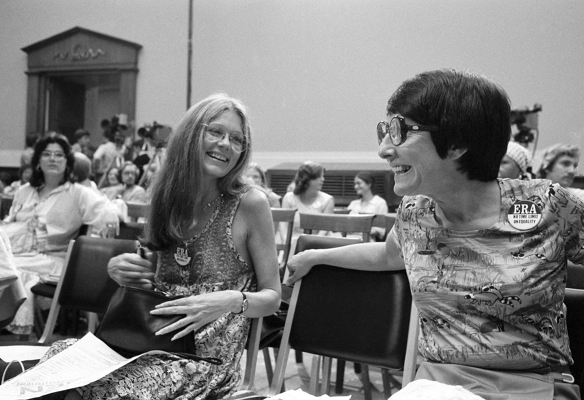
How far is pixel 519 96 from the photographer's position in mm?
8658

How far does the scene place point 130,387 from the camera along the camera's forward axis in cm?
125

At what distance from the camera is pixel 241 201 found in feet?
5.38

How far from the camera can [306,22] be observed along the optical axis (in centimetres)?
986

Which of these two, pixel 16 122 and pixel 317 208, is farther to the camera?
pixel 16 122

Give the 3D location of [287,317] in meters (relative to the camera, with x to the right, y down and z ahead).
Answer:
(-0.01, 0.35, 1.68)

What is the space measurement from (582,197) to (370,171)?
4979 mm

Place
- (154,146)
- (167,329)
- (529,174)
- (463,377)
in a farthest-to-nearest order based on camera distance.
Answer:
1. (154,146)
2. (529,174)
3. (167,329)
4. (463,377)

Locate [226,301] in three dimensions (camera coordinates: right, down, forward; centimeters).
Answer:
(-17, 26, 145)

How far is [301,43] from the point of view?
9907 millimetres

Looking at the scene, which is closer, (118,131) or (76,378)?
(76,378)

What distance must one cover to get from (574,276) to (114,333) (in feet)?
4.63

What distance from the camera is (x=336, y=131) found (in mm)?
9719

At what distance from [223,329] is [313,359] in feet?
1.75

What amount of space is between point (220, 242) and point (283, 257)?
92.0 inches

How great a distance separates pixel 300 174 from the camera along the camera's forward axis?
5.52 metres

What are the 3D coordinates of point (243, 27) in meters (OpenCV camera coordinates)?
(-0.89, -3.15, 10.23)

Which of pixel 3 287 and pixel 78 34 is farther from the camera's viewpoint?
pixel 78 34

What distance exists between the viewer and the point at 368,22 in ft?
31.1

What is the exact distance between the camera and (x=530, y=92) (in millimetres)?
8588

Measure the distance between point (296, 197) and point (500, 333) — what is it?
4.64m

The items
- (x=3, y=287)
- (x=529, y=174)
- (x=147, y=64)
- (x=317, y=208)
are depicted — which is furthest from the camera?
(x=147, y=64)

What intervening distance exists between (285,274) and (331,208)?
3.46 m
